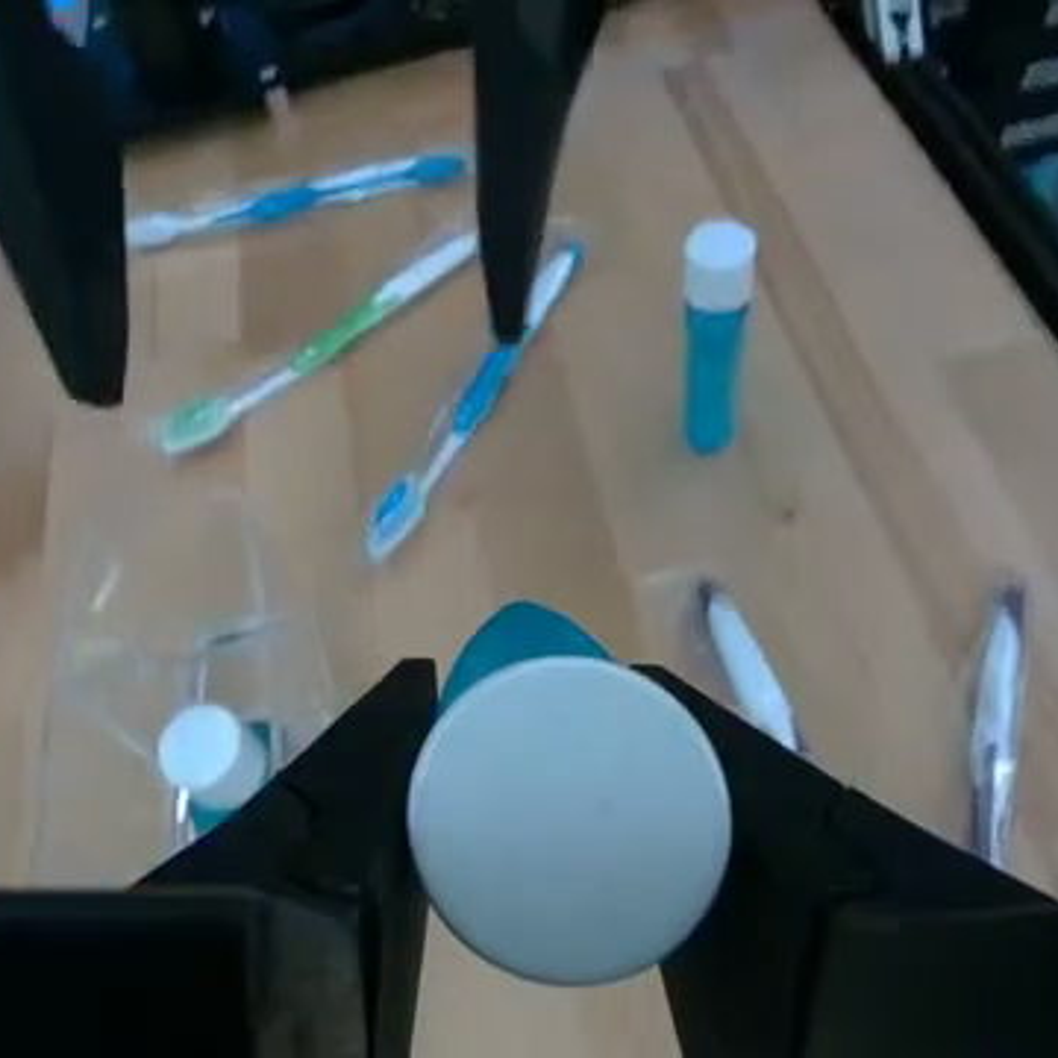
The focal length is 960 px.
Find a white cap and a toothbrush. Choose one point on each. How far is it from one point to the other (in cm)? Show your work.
White cap: pixel (568, 794), depth ~ 6.7 cm
Toothbrush: pixel (401, 512), depth ~ 37.1 cm
Gap in the image plane ~ 3.7 cm
Depth gap = 37.1 - 6.7 = 30.4 cm
Distance = sqrt(gap in the image plane**2 + depth gap**2) = sqrt(3.7**2 + 30.4**2) = 30.6 cm
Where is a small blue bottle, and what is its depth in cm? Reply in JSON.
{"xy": [718, 248], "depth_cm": 30.7}
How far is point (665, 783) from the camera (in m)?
0.067
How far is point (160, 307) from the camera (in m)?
0.480
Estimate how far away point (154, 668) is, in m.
0.369
